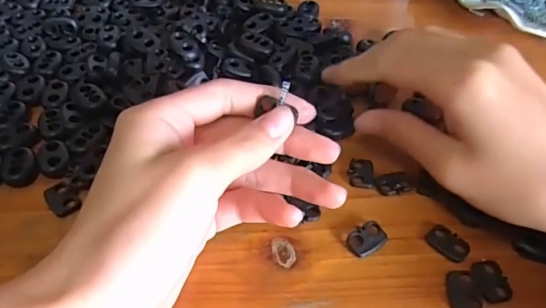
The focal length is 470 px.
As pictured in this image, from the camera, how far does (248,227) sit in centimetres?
21.9

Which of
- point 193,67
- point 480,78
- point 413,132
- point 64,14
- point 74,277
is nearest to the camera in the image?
point 74,277

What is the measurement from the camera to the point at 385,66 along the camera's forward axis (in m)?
0.214

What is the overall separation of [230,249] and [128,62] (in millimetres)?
125

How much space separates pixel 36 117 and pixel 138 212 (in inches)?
5.51

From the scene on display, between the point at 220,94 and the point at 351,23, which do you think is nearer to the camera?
the point at 220,94

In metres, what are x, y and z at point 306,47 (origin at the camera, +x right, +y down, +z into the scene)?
(0.020, -0.064, 0.288)

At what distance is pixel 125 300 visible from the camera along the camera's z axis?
0.476 feet

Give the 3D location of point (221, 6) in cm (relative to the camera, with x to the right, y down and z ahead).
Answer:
(-3.4, -9.6, 31.3)

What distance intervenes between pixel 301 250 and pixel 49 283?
10.7 centimetres

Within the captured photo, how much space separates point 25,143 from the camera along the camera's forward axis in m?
0.242

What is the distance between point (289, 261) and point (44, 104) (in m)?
0.160

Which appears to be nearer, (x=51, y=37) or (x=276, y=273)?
(x=276, y=273)

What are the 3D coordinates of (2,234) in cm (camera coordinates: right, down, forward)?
(-12.3, 3.6, 21.4)

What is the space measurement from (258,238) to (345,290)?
44 mm

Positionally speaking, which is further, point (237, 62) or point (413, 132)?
point (237, 62)

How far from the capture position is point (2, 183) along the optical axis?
226 mm

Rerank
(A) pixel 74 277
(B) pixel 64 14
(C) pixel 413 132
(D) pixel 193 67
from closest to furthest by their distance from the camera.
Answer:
(A) pixel 74 277
(C) pixel 413 132
(D) pixel 193 67
(B) pixel 64 14

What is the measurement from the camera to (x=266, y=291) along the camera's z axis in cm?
19.8

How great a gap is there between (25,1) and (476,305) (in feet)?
1.086

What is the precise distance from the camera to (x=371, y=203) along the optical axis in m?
0.230

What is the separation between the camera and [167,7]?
1.069ft

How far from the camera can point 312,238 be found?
0.707 feet
